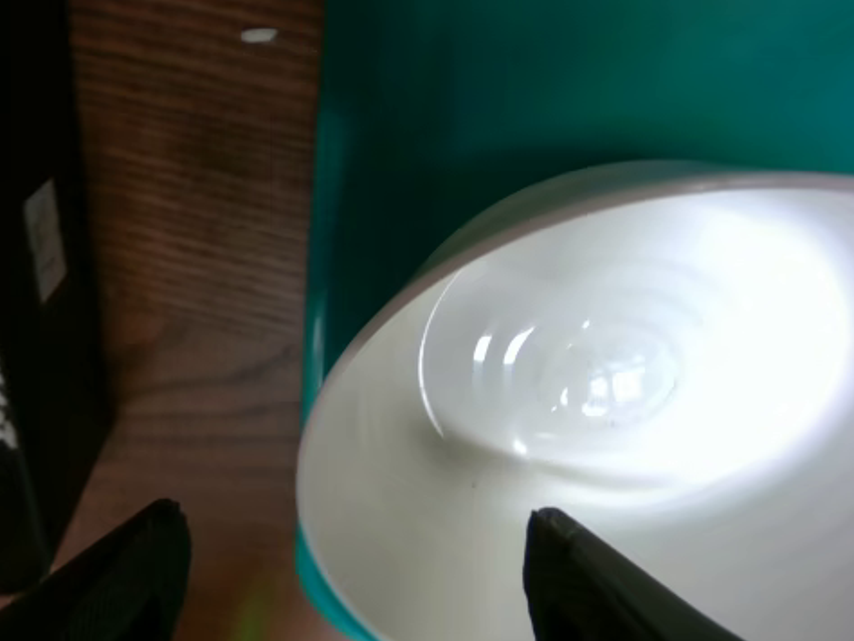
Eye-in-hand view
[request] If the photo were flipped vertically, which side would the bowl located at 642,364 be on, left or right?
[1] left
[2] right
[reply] [2] right
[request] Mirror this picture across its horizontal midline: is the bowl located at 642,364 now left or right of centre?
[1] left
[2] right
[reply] [2] right
